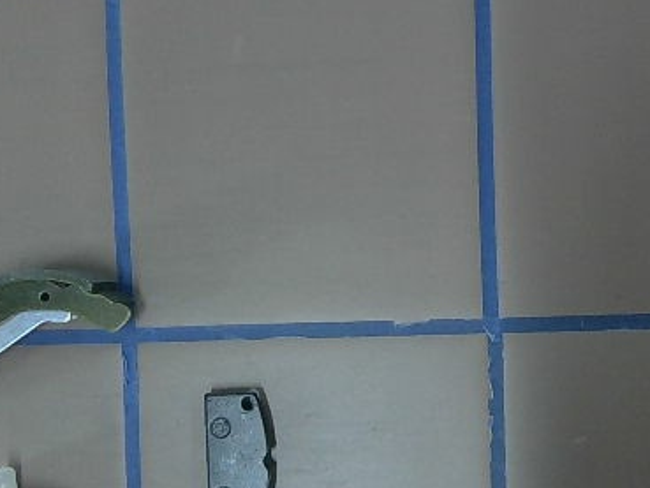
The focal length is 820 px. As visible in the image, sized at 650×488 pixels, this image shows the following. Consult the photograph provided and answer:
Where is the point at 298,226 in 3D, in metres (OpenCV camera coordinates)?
(-0.017, -0.011, 0.532)

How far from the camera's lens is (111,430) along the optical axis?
553 millimetres

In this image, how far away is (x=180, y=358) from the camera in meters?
0.55

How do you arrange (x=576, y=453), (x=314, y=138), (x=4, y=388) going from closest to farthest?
(x=576, y=453) < (x=314, y=138) < (x=4, y=388)

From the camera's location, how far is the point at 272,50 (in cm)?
53.8

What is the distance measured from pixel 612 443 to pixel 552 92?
22.2cm

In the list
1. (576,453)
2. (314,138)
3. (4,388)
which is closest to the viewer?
(576,453)

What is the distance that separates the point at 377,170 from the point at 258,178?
0.08 meters

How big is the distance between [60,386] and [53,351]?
0.02 meters

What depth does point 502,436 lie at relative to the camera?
503 mm

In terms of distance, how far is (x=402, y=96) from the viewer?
521mm

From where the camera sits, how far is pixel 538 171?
50.4 cm

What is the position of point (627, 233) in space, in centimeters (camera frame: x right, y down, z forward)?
(18.7, -0.7, 49.2)

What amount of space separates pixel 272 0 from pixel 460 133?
14.7 cm

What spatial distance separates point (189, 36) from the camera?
1.801ft

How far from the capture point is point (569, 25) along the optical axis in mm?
502

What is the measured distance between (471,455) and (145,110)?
30.7 centimetres

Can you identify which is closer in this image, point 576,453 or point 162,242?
point 576,453

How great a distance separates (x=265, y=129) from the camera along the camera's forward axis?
53.8cm

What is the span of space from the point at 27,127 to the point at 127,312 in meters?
0.14

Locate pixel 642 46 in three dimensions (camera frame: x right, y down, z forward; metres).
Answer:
(0.195, -0.122, 0.493)

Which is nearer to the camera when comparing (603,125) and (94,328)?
(603,125)

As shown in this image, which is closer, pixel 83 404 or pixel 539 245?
pixel 539 245
